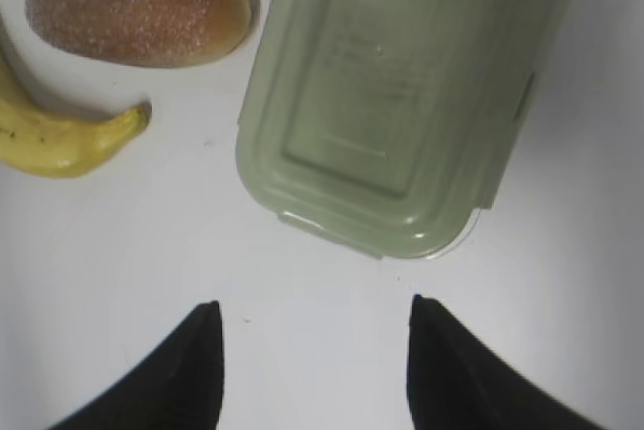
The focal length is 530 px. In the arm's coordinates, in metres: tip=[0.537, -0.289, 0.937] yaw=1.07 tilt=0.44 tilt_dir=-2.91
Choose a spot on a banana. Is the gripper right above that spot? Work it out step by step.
Banana: pixel (46, 133)
Going straight down, the gripper lands at: (382, 264)
Gap right in the image: about -0.192 m
Gap up in the image: about 0.059 m
Image right, in the arm's axes = (cos(yaw), sin(yaw)) = (cos(1.07), sin(1.07)) = (0.480, 0.877)
Image up, in the arm's axes = (-sin(yaw), cos(yaw)) = (-0.877, 0.480)
Move = gap right * image right + gap up * image up = -0.192 * (0.480, 0.877) + 0.059 * (-0.877, 0.480) = (-0.144, -0.140) m
Target = tip + move = (0.537, -0.289) + (-0.144, -0.140) = (0.393, -0.429) m
Length of the move = sqrt((-0.144)^2 + (-0.140)^2) = 0.201 m
Lined up (within 0.02 m)? 0.201 >= 0.02, so no
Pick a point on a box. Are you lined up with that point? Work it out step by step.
Box: pixel (401, 117)
Going straight down, the gripper lands at: (382, 264)
Gap right in the image: about 0.008 m
Gap up in the image: about 0.059 m
Image right, in the arm's axes = (cos(yaw), sin(yaw)) = (cos(1.07), sin(1.07)) = (0.480, 0.877)
Image up, in the arm's axes = (-sin(yaw), cos(yaw)) = (-0.877, 0.480)
Move = gap right * image right + gap up * image up = 0.008 * (0.480, 0.877) + 0.059 * (-0.877, 0.480) = (-0.048, 0.035) m
Target = tip + move = (0.537, -0.289) + (-0.048, 0.035) = (0.489, -0.254) m
Length of the move = sqrt((-0.048)^2 + 0.035^2) = 0.059 m
Lined up (within 0.02 m)? 0.059 >= 0.02, so no
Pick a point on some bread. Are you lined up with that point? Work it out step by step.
Bread: pixel (144, 24)
Going straight down, the gripper lands at: (382, 264)
Gap right in the image: about -0.111 m
Gap up in the image: about 0.105 m
Image right, in the arm's axes = (cos(yaw), sin(yaw)) = (cos(1.07), sin(1.07)) = (0.480, 0.877)
Image up, in the arm's axes = (-sin(yaw), cos(yaw)) = (-0.877, 0.480)
Move = gap right * image right + gap up * image up = -0.111 * (0.480, 0.877) + 0.105 * (-0.877, 0.480) = (-0.145, -0.047) m
Target = tip + move = (0.537, -0.289) + (-0.145, -0.047) = (0.392, -0.336) m
Length of the move = sqrt((-0.145)^2 + (-0.047)^2) = 0.152 m
Lined up (within 0.02 m)? 0.152 >= 0.02, so no
